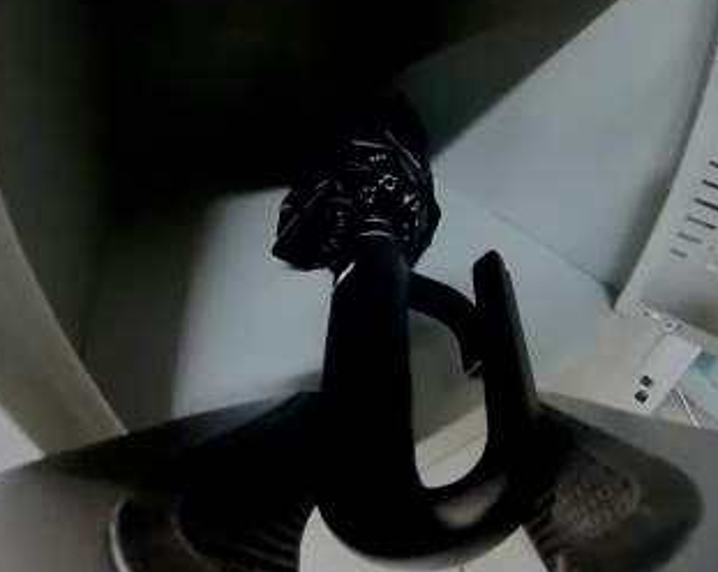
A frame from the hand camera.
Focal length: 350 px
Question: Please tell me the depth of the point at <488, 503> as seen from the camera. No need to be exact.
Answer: About 8 cm.

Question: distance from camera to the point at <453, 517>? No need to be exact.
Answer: About 8 cm.

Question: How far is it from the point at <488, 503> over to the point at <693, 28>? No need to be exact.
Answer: About 23 cm.

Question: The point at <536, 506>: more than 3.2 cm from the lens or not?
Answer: Yes.

